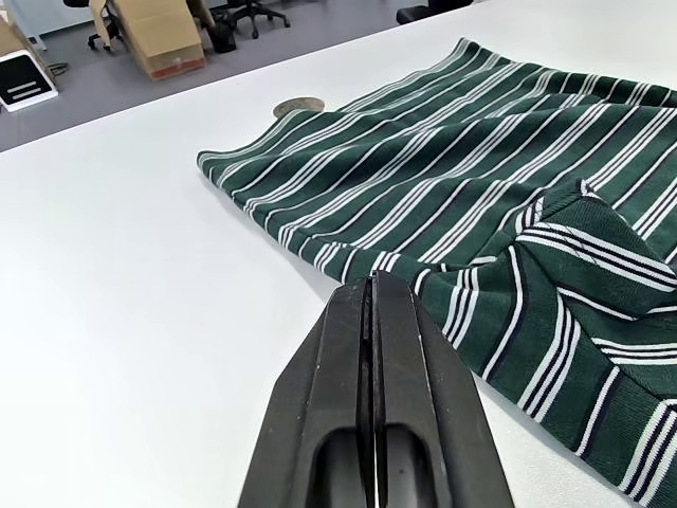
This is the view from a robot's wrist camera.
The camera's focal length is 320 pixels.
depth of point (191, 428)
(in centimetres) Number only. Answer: 16.0
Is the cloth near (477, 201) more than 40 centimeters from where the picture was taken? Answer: no
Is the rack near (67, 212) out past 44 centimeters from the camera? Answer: rack not found
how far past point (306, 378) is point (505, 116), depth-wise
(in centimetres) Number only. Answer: 21.5
